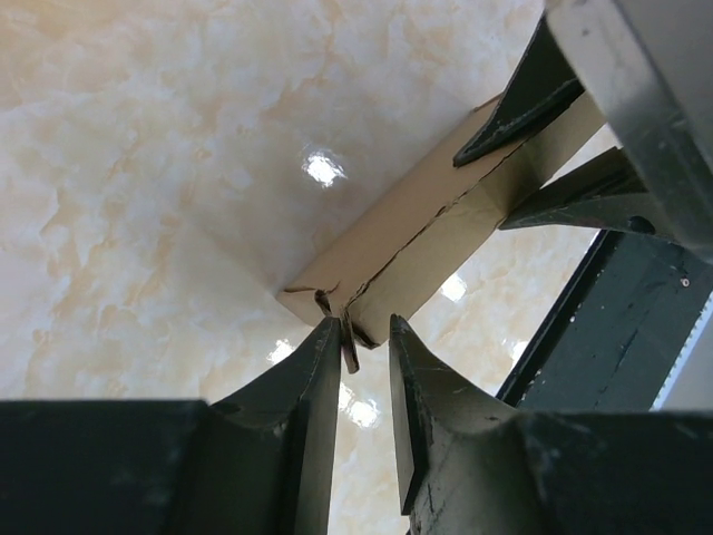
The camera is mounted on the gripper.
camera proximity the spot at pixel column 520, row 66 vs the spot at pixel column 611, row 439 = the spot at pixel column 611, row 439
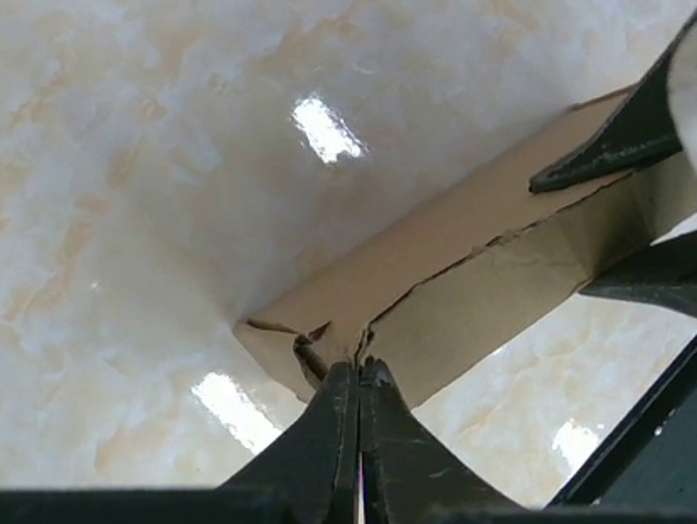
camera proximity the spot at pixel column 152, row 250 vs the spot at pixel column 670, row 142 = the spot at pixel column 670, row 142
